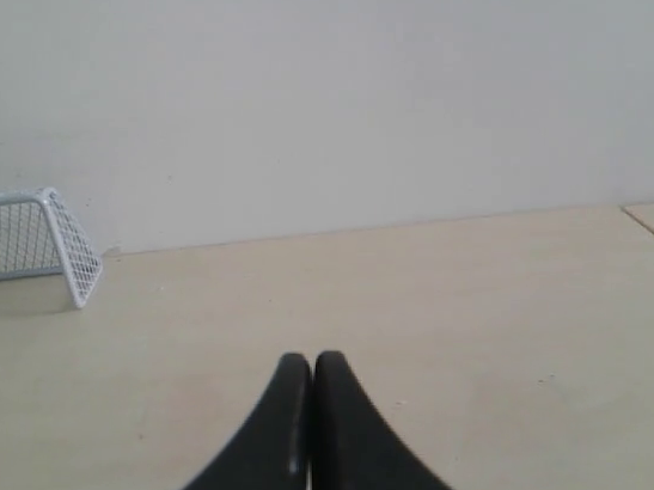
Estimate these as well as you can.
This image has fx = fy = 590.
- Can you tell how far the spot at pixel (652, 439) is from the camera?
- The depth is 38.2cm.
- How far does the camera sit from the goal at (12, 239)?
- The goal at (12, 239) sits about 64.1cm away.
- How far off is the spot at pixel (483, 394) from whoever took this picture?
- Approximately 43.1cm.
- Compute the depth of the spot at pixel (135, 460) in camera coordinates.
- About 40.4cm.
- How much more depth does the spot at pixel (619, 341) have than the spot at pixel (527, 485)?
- Around 11.5cm deeper.
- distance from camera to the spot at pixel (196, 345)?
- Roughly 51.9cm from the viewpoint.
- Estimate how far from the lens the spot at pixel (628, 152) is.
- It's about 66.3cm away.
